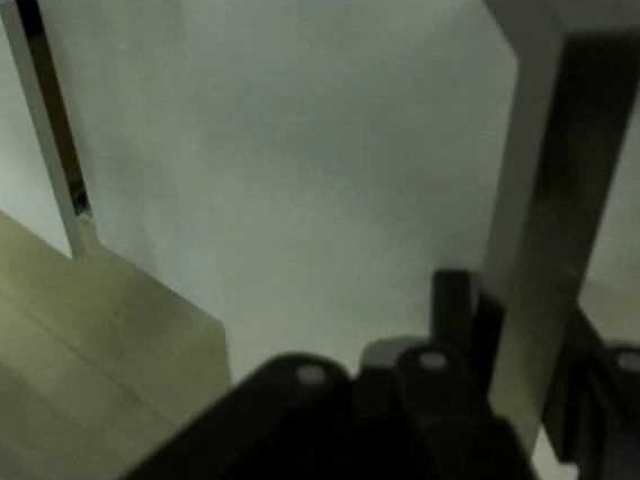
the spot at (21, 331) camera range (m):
1.126
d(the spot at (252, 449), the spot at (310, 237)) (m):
0.098
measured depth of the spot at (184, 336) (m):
1.120
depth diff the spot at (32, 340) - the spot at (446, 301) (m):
0.963
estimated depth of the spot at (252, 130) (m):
0.192
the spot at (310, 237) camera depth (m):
0.199
